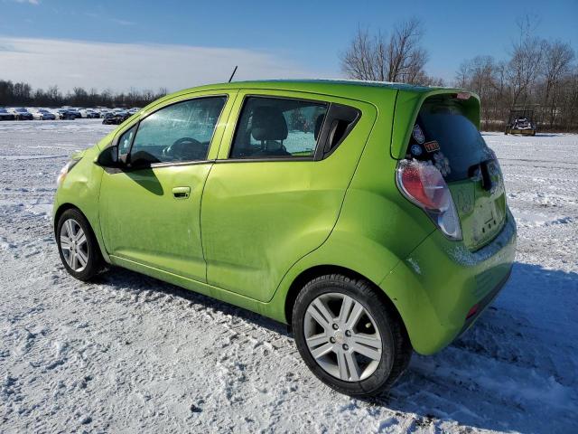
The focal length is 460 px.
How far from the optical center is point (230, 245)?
2.94m

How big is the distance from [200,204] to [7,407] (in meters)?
1.55

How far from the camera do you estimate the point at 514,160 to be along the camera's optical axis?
50.2 feet

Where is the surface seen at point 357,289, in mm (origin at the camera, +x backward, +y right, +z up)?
(-2383, 356, -379)

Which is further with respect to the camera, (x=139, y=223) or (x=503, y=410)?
(x=139, y=223)

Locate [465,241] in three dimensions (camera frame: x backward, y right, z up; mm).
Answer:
(-2436, 942, -133)

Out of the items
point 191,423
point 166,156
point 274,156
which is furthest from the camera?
point 166,156

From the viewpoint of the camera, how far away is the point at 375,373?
245 cm

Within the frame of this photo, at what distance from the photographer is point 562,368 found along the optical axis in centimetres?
287

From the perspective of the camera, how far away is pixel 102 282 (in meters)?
4.12

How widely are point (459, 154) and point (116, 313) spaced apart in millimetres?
2729

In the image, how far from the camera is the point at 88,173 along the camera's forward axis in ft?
12.7

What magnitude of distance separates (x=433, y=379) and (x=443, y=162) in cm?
130

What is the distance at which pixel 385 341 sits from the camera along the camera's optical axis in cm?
237

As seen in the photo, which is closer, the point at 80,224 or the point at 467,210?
the point at 467,210

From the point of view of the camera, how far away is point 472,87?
6125 centimetres

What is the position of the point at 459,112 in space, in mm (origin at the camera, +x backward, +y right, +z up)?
(-3031, 1130, 693)

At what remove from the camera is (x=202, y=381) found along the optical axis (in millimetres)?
2695

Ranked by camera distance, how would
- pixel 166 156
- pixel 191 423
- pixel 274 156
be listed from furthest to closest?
1. pixel 166 156
2. pixel 274 156
3. pixel 191 423

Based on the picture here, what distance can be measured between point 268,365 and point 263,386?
220 mm

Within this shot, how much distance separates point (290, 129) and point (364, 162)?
675 mm

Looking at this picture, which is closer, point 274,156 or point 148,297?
point 274,156

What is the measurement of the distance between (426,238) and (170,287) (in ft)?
8.35
